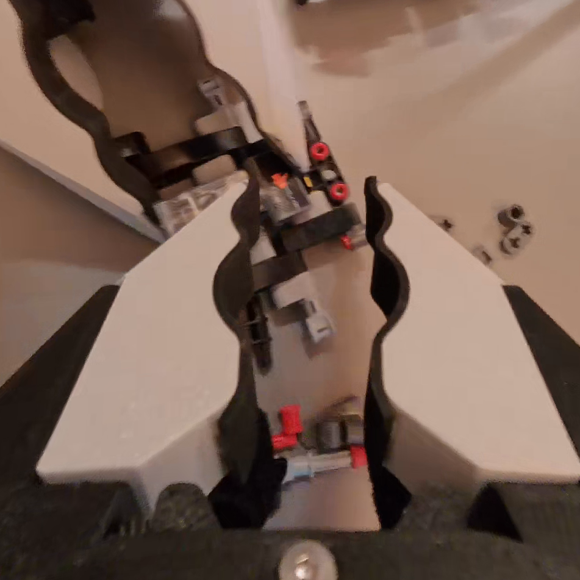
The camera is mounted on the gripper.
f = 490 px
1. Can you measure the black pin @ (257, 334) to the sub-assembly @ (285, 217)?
4.1 cm
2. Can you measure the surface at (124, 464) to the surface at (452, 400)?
4.6 cm
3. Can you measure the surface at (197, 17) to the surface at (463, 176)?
11.9 cm
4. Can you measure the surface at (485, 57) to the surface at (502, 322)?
16.1 cm
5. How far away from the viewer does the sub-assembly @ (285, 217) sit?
15.9 cm
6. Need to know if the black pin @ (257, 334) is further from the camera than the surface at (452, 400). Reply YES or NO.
YES
